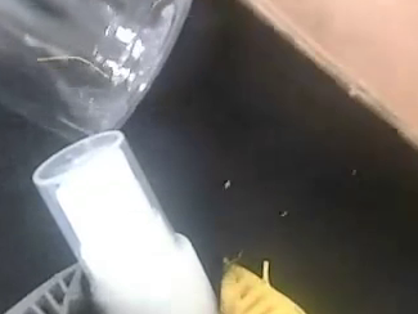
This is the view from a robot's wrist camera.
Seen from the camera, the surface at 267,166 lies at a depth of 17 centimeters.
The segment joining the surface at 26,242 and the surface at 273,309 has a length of 8 centimeters.
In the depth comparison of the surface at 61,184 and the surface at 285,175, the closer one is the surface at 61,184.
